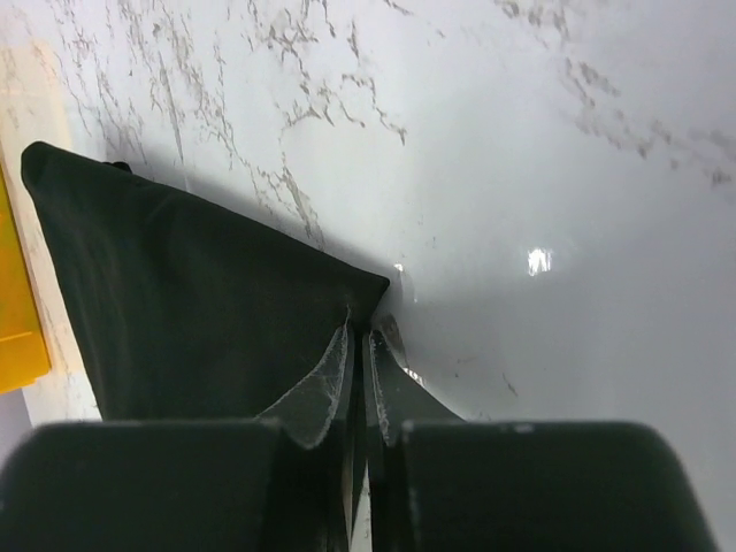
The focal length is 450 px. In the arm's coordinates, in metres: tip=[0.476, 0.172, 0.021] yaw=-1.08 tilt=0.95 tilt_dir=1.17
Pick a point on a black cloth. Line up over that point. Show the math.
Black cloth: pixel (202, 311)
Spot straight below the gripper: (373, 335)
Error right in the image ≈ -0.087 m
Error up in the image ≈ -0.003 m
Image right, in the arm's axes = (cos(yaw), sin(yaw)) = (cos(-1.08), sin(-1.08)) = (0.471, -0.882)
Image up, in the arm's axes = (-sin(yaw), cos(yaw)) = (0.882, 0.471)
Move = error right · image right + error up · image up = -0.087 · (0.471, -0.882) + (-0.003) · (0.882, 0.471) = (-0.044, 0.075) m
Target = tip + move = (0.476, 0.172) + (-0.044, 0.075) = (0.432, 0.247) m
Length of the move = √((-0.044)² + 0.075²) = 0.087 m
Already lined up (within 0.02 m)? 0.087 ≥ 0.02, so no
